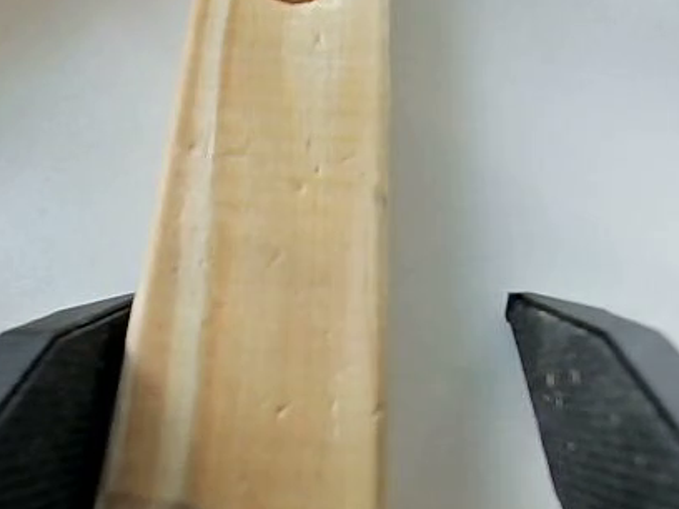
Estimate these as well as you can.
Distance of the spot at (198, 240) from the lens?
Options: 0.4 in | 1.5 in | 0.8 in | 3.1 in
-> 3.1 in
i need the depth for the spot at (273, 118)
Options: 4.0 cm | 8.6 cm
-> 8.6 cm
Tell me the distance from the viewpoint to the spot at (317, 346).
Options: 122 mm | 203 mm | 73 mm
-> 73 mm
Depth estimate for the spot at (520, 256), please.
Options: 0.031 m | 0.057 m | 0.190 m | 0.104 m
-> 0.104 m
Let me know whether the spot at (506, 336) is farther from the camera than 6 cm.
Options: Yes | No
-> Yes
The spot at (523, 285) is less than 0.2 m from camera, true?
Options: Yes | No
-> Yes
